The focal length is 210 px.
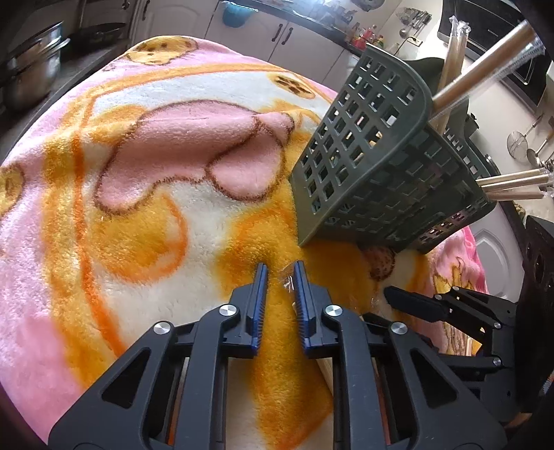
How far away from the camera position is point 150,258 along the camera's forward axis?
0.314ft

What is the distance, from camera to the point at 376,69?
3.35 inches

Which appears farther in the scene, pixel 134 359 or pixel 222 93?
pixel 222 93

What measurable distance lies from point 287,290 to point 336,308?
0.143 ft

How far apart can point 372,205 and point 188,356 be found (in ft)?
0.40

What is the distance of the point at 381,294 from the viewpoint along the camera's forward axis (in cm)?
14.6

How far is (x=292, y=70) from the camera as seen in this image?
110.6cm

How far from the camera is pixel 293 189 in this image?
0.17 meters

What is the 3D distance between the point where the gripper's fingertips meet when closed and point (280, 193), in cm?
6.3

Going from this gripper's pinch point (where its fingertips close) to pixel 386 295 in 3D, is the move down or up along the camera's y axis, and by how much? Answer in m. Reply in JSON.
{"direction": "down", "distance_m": 0.024}

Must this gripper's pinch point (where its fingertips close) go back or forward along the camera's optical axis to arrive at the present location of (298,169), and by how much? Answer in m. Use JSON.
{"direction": "forward", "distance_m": 0.033}

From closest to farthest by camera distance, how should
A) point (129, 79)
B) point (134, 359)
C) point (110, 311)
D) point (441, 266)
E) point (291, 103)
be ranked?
point (134, 359)
point (110, 311)
point (129, 79)
point (441, 266)
point (291, 103)

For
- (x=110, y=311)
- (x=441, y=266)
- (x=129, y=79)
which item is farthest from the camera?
(x=441, y=266)

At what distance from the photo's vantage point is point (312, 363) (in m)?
0.10

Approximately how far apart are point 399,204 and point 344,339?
9.5 centimetres

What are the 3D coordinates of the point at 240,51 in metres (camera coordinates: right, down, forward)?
(-0.206, -0.967, 0.924)

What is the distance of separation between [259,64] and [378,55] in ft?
1.15

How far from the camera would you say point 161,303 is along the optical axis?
3.42 inches

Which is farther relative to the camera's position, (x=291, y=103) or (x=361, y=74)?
(x=291, y=103)

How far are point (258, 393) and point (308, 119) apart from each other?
0.858 feet

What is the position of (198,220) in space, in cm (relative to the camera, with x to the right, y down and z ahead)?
(-4.5, 0.0, 11.9)

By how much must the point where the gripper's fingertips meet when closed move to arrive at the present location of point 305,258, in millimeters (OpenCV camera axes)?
(19, -11, 6)

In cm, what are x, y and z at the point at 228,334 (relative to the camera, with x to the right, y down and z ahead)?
(-1.8, 4.2, 7.0)

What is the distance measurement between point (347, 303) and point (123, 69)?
1.203 feet

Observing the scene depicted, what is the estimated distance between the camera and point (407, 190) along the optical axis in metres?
0.11

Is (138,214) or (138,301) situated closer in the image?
(138,301)

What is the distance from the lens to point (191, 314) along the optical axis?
0.09m
